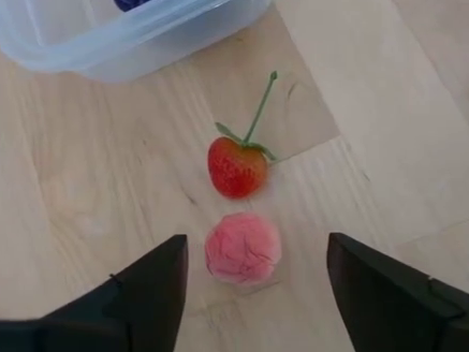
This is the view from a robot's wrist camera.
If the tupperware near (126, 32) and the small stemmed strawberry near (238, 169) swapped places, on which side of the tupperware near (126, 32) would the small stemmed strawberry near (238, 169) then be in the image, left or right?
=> left
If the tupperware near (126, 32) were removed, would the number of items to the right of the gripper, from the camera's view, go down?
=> no
